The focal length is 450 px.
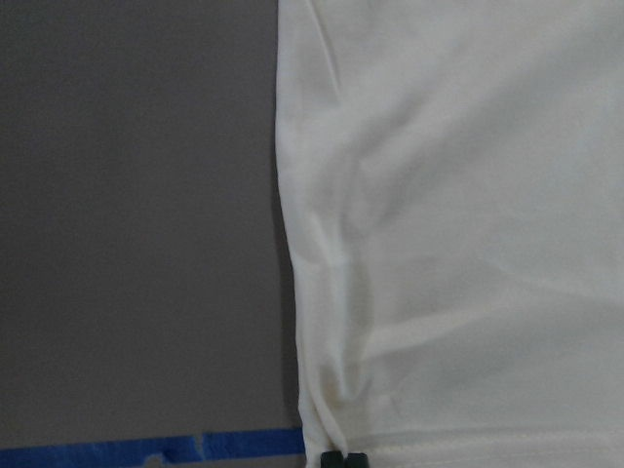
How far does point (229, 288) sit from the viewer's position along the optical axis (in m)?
0.157

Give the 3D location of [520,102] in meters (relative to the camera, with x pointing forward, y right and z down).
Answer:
(0.153, 0.070, -0.045)

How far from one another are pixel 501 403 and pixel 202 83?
153mm

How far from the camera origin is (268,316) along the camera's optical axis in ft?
0.519

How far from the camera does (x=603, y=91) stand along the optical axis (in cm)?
15.3

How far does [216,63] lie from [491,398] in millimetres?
150

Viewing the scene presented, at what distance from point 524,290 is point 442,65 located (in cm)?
8.2

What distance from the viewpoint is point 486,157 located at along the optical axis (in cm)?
15.5

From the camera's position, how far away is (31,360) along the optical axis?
0.157m

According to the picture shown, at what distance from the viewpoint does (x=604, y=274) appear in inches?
6.27

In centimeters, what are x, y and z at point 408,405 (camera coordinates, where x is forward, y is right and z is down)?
(16.2, 3.4, 6.0)

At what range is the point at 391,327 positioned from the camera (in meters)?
0.159

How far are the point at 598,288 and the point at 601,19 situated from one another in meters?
0.091

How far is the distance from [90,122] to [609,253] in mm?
183

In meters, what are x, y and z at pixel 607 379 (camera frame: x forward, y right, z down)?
(0.164, 0.107, 0.052)

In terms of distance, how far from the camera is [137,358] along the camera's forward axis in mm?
158

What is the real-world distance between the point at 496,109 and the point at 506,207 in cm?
3.3

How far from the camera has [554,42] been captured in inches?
5.92
